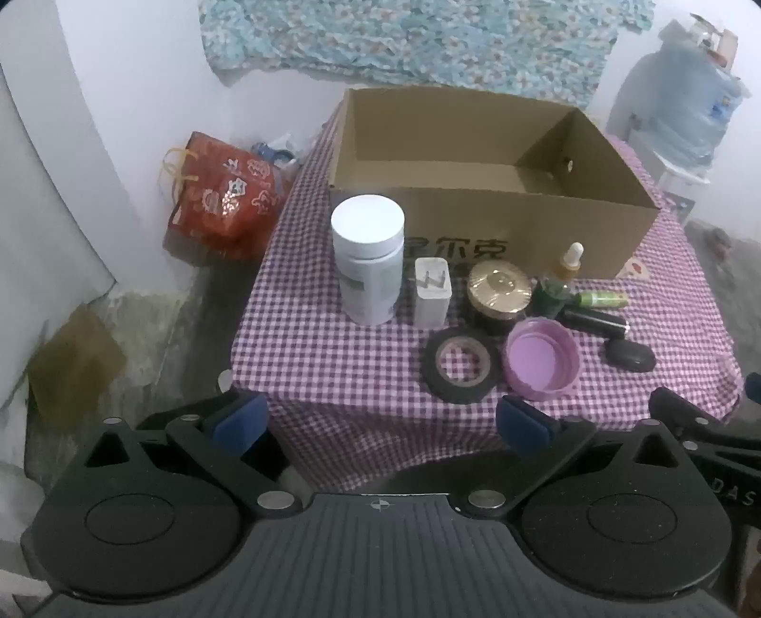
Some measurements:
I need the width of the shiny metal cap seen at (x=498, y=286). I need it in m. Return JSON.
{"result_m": 0.056}
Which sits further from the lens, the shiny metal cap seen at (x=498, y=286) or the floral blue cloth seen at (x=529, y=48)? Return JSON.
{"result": "floral blue cloth"}
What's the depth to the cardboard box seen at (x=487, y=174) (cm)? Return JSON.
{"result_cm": 44.3}
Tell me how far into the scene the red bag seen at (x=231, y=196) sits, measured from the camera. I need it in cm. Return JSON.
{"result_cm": 73.9}
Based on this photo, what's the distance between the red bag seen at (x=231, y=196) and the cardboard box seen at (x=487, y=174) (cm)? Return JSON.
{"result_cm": 57.7}
